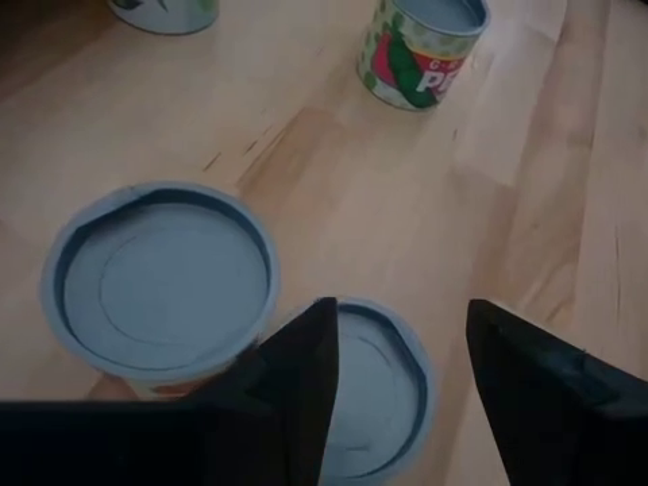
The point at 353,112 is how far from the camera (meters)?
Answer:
About 0.265 m.
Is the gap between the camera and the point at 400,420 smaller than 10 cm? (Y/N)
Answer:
N.
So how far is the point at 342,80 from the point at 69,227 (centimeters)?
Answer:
About 19.2 cm.
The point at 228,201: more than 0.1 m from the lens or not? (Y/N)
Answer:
Y.
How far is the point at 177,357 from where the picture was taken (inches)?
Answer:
About 5.1 in.
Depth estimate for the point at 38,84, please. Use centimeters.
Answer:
About 22.6 cm.
